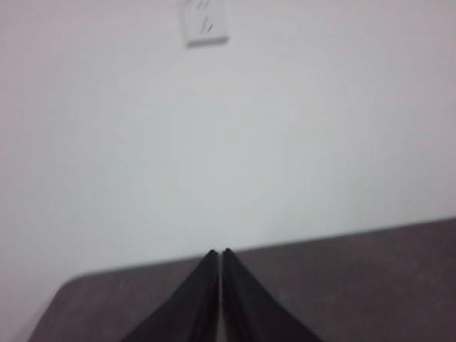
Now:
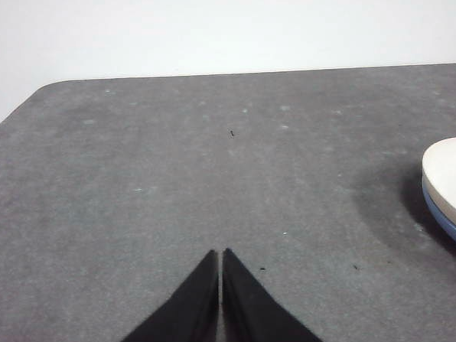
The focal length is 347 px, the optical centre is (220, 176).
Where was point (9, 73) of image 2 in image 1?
[30, 278]
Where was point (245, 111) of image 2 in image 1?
hidden
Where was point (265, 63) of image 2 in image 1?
[257, 243]
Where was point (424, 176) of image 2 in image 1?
out of view
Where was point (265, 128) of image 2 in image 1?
hidden
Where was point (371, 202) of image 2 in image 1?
out of view
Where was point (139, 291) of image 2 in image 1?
out of view
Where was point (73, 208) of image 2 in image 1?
out of view
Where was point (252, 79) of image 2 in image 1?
[247, 260]
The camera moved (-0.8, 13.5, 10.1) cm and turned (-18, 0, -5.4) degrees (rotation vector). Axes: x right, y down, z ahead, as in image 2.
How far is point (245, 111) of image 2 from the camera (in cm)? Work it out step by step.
Match in image 1: hidden, so can't triangulate
Depth by eye ≈ 54.3 cm
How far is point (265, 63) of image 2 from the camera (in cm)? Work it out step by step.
Match in image 1: (257, 243)
Lens distortion: small
With the camera's turn undone = (257, 243) rotated by (18, 0, 5.4) degrees = (255, 136)
Parallax in y = 136 − 63 = 73 px
Pixels from centre = 136 − 176 = -40 px
Depth = (focal length × move down − pixels from centre × move ahead) / parallax = (347 × 13.5 − (-40) × 10.1) / 73 = (4684.5 − (-404)) / 73 = 5088.5 / 73 = 69.7 cm
